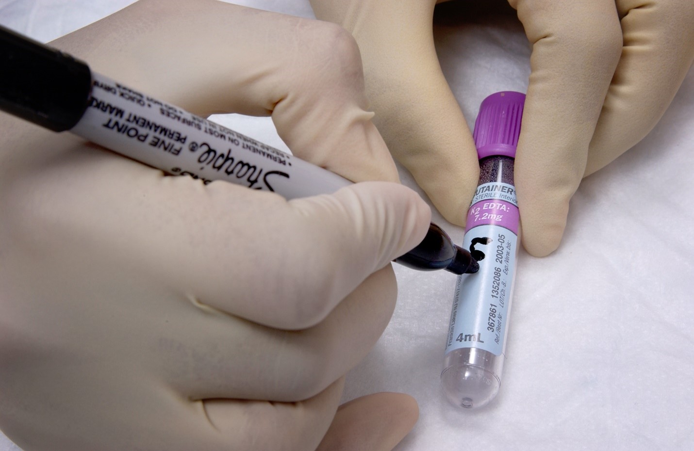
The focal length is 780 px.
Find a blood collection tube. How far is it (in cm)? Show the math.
Position in the image: (493, 260)
Opposite edges: (468, 407), (507, 91)
Size in the image = sqrt((507 - 468)^2 + (407 - 91)^2) = 318 px
Real size ≈ 7.6 cm
Distance from the camera = focal length * real size / size in the image = 780 * 7.6 / 318 = 18.6 cm
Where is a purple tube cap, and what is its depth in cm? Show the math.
Position in the image: (499, 124)
Opposite edges: (488, 156), (509, 91)
Size in the image = sqrt((509 - 488)^2 + (156 - 91)^2) = 68 px
Real size ≈ 1.7 cm
Distance from the camera = focal length * real size / size in the image = 780 * 1.7 / 68 = 19.5 cm
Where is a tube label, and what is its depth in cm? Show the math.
Position in the image: (491, 275)
Opposite edges: (476, 347), (500, 183)
Size in the image = sqrt((500 - 476)^2 + (347 - 183)^2) = 166 px
Real size ≈ 3.9 cm
Distance from the camera = focal length * real size / size in the image = 780 * 3.9 / 166 = 18.3 cm
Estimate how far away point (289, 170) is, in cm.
15.3
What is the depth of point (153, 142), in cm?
13.9
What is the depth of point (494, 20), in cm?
23.1
